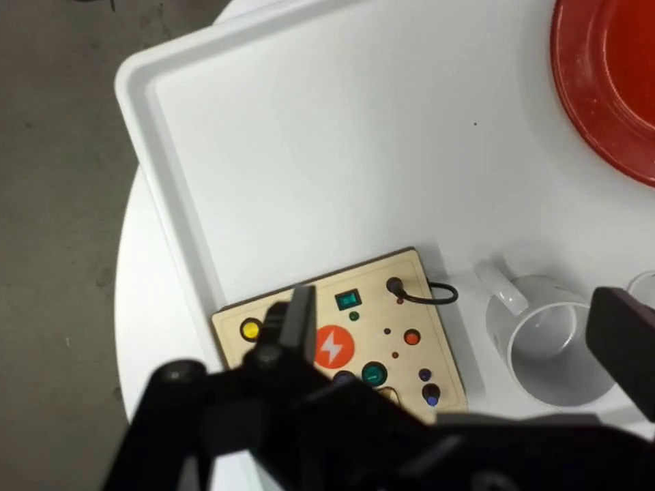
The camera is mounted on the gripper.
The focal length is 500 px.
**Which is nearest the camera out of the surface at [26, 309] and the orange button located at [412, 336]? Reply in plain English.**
Between the surface at [26, 309] and the orange button located at [412, 336], the one that comes first in depth is the orange button located at [412, 336].

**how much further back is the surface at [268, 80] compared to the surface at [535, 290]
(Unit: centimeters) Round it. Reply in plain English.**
The range offset of the surface at [268, 80] beyond the surface at [535, 290] is 7 centimetres.

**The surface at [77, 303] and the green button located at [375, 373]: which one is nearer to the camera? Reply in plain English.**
In the depth comparison of the surface at [77, 303] and the green button located at [375, 373], the closer one is the green button located at [375, 373].

